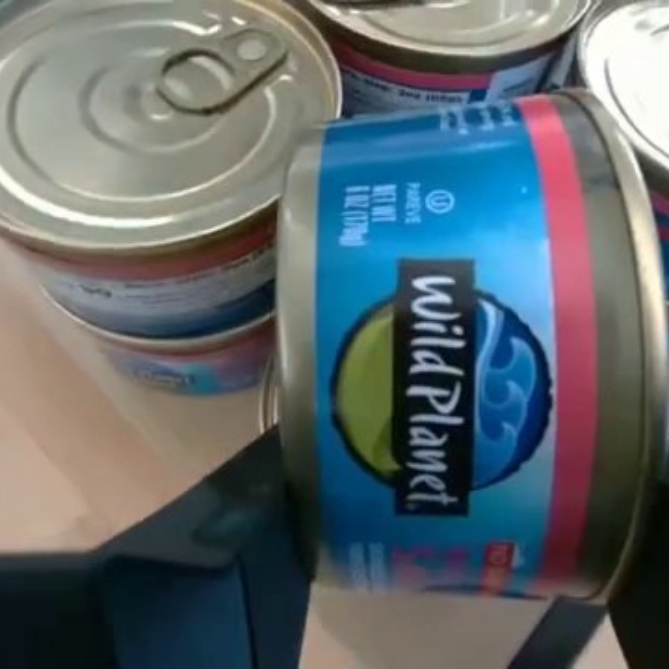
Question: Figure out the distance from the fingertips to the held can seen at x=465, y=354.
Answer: ~4.2 cm.

